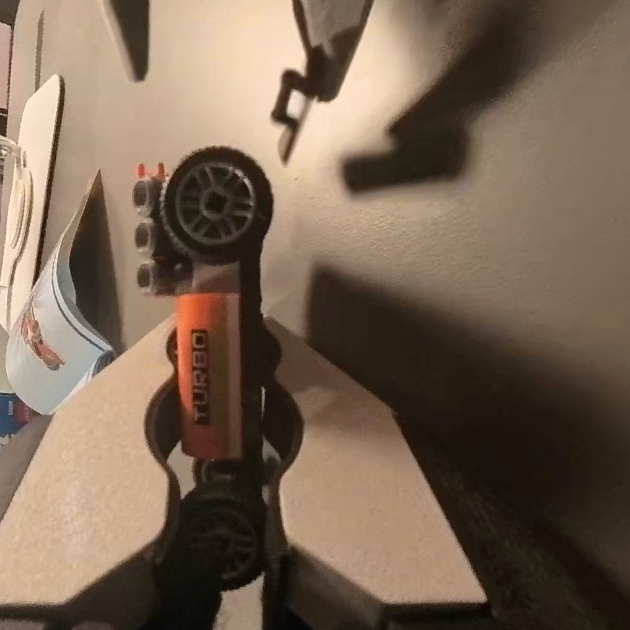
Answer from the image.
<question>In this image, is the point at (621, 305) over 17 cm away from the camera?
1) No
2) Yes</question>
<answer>1) No</answer>
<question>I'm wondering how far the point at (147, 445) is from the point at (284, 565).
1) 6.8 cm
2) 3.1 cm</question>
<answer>2) 3.1 cm</answer>
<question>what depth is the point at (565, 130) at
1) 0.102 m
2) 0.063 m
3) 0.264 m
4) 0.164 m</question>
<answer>1) 0.102 m</answer>
